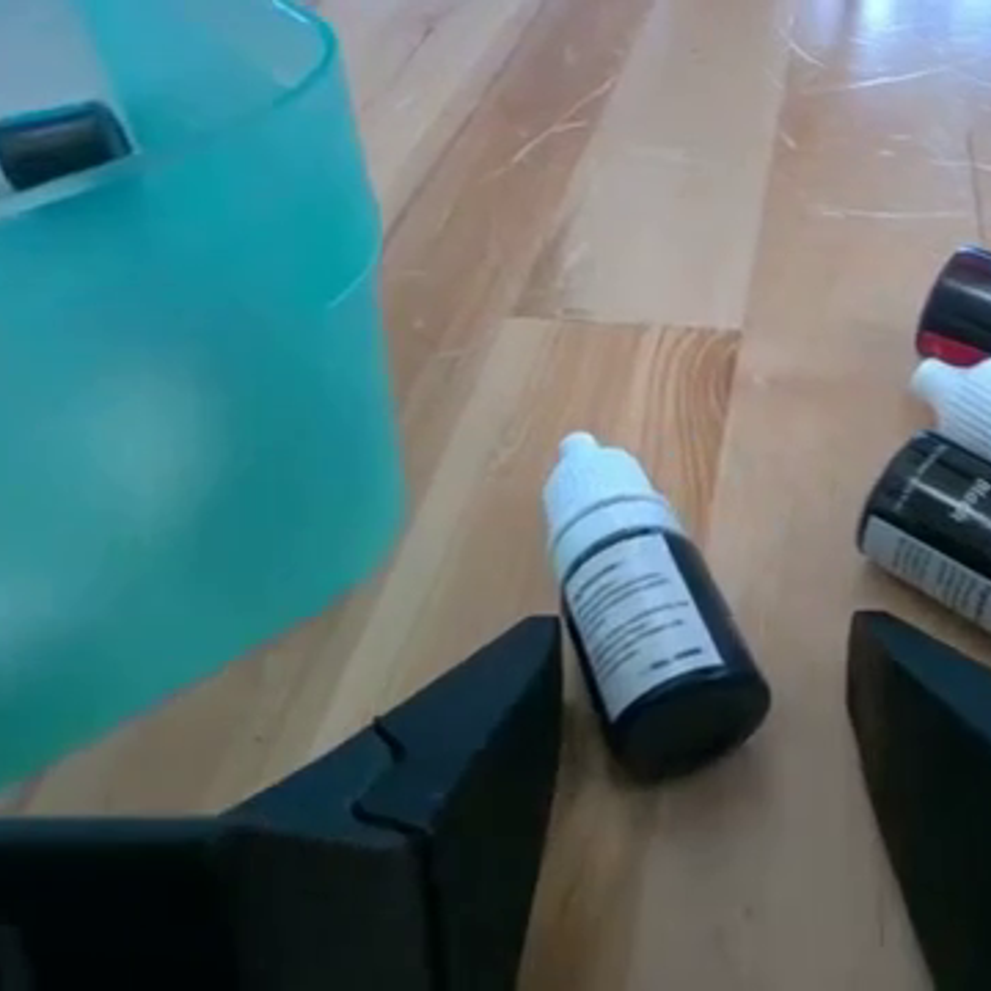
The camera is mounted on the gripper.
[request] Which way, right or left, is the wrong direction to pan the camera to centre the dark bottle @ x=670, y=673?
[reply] Left
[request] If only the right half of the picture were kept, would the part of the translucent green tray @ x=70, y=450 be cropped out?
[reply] Yes
